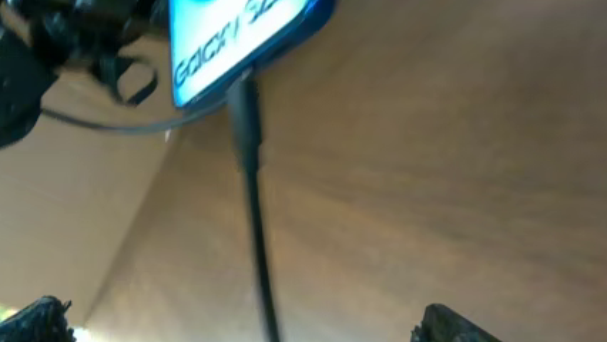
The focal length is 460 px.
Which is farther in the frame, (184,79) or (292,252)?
(292,252)

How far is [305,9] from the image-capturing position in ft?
0.351

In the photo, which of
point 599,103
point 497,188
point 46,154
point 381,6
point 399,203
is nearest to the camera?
point 599,103

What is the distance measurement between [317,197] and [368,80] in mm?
124

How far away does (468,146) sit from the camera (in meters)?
0.331

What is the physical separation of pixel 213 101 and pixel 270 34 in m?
0.037

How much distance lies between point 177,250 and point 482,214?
449 mm

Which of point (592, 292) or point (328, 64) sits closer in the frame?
point (592, 292)

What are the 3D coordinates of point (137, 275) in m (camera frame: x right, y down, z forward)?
(-0.266, 0.168, 0.720)

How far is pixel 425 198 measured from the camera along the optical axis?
1.114ft

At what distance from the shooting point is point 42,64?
0.808ft

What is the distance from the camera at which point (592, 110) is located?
277mm

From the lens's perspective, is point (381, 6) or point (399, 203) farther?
point (381, 6)

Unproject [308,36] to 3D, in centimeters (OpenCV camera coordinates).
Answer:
(0.1, -3.3, 11.4)

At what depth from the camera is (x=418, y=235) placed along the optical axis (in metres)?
0.332

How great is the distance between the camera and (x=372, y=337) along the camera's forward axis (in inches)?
12.77

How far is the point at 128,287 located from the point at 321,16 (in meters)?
0.718

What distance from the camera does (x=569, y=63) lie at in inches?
11.82

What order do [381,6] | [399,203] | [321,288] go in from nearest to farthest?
1. [399,203]
2. [321,288]
3. [381,6]

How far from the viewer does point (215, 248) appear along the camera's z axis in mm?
550

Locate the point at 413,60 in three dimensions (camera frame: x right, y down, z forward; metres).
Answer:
(0.095, -0.097, 0.415)

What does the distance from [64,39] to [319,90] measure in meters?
0.318

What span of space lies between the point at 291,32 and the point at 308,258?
319 millimetres
